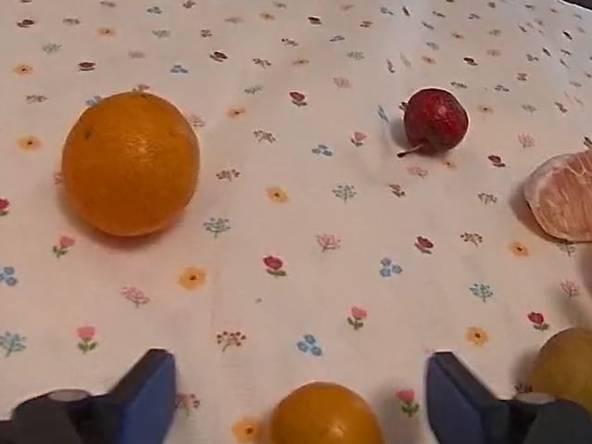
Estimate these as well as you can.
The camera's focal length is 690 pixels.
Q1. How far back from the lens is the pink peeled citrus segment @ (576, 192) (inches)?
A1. Depth: 9.8 inches.

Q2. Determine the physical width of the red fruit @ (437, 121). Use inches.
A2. Probably around 1.0 inches.

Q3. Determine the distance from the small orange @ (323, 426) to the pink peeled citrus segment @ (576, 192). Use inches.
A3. Somewhere around 5.9 inches.

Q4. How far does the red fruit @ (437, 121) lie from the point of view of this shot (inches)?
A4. I'd estimate 10.2 inches.

